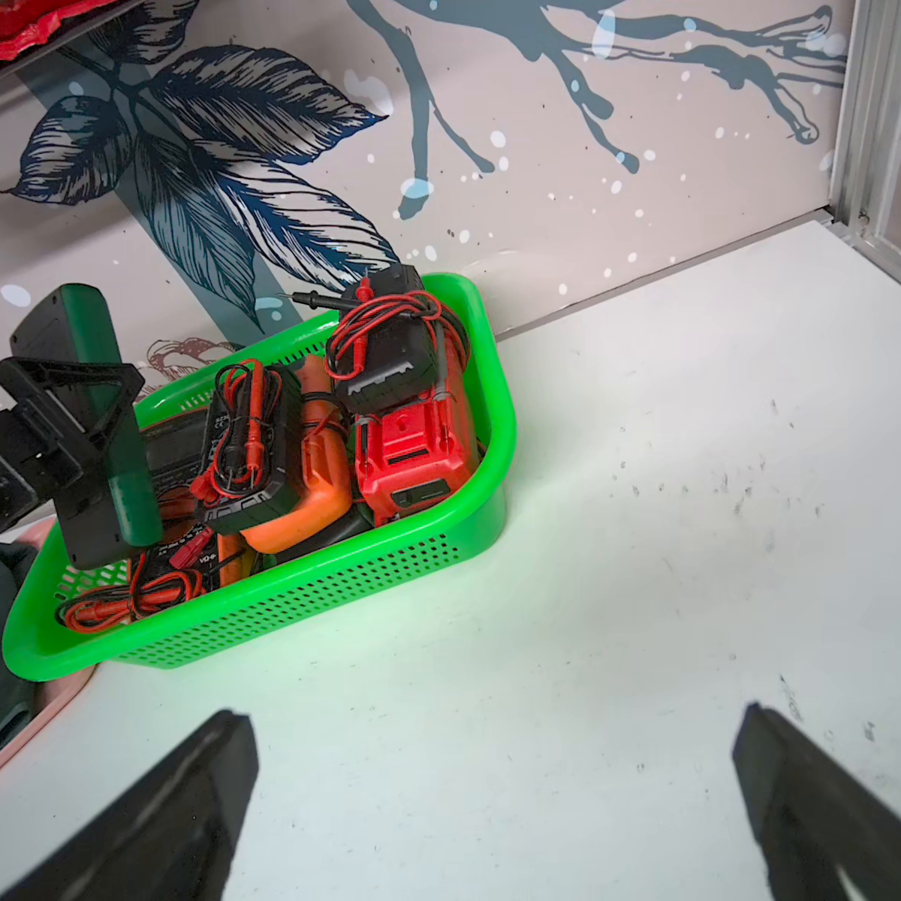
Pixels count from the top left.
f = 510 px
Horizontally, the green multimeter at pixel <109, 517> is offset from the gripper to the left.
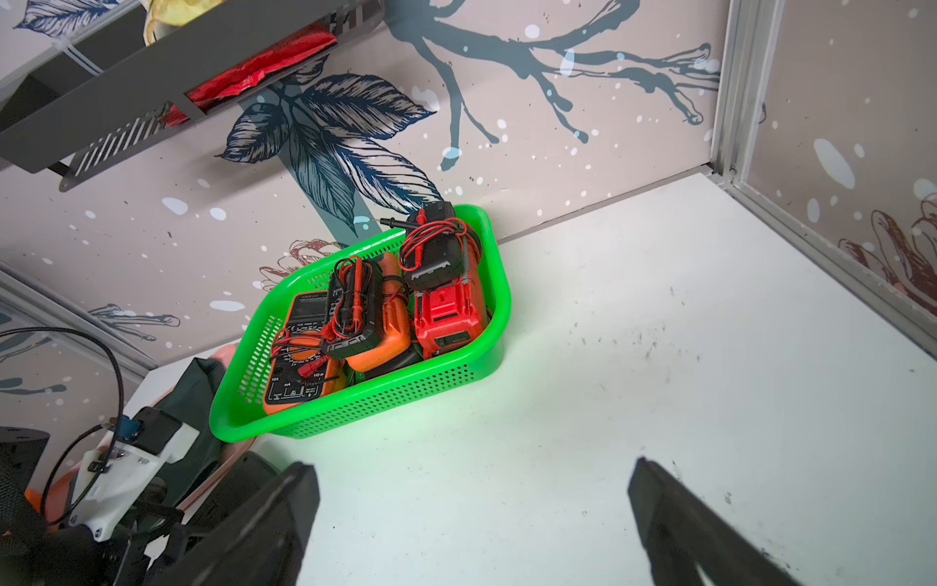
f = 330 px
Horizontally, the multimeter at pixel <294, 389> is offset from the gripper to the left.
